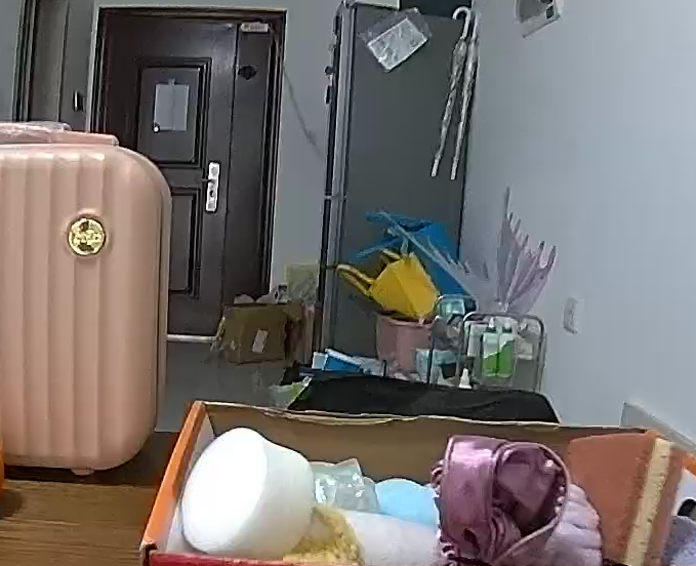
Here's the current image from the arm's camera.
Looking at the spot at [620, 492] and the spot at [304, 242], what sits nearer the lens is the spot at [620, 492].
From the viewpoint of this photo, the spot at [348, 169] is 10 ft away.
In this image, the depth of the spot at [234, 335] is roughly 14 ft.
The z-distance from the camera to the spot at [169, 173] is 15 ft.
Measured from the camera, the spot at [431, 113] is 10 ft away.
